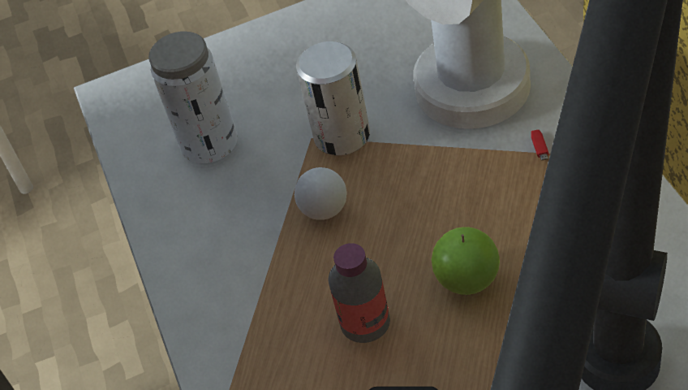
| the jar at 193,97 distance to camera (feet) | 4.1 |
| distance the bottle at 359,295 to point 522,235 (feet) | 0.7 |
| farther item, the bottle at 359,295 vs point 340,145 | point 340,145 |
